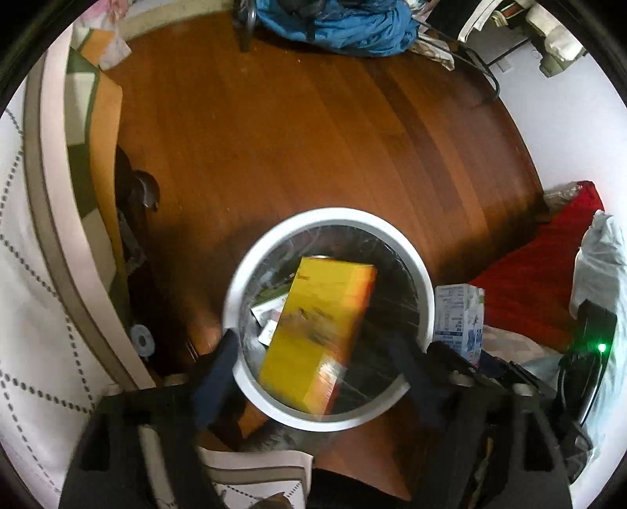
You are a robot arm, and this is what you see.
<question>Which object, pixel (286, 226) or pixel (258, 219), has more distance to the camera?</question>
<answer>Pixel (258, 219).</answer>
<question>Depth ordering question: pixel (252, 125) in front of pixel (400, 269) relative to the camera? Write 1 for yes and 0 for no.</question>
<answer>0</answer>
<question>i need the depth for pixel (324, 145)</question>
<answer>Roughly 540 mm.</answer>
